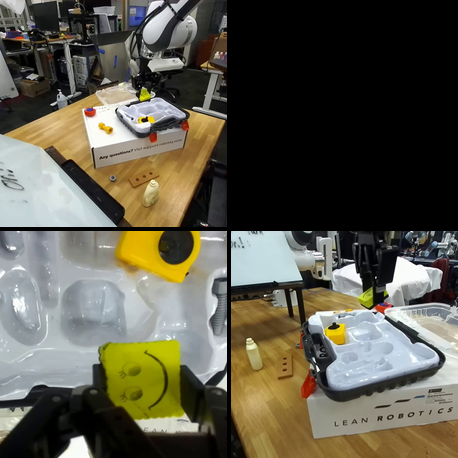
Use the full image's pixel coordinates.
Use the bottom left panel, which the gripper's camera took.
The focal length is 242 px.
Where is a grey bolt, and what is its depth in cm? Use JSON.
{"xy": [221, 305], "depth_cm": 21.7}
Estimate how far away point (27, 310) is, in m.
0.23
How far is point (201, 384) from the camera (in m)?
0.14
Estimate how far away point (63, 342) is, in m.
0.23
